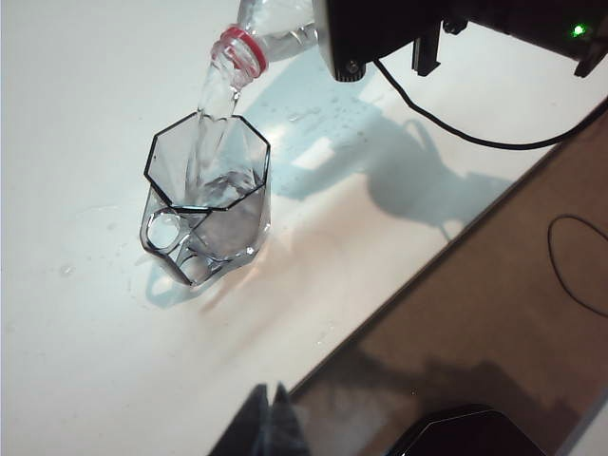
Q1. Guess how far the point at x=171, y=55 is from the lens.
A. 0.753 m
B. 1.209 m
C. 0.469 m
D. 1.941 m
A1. C

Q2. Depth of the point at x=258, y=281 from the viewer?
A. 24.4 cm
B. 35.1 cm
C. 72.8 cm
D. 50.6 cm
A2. B

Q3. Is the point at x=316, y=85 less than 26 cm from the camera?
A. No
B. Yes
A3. A

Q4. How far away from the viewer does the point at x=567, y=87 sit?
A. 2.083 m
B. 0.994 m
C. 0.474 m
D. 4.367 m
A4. C

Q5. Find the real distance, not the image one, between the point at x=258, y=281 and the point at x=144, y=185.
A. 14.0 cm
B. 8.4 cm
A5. A

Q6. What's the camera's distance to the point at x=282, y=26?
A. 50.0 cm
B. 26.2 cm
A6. B

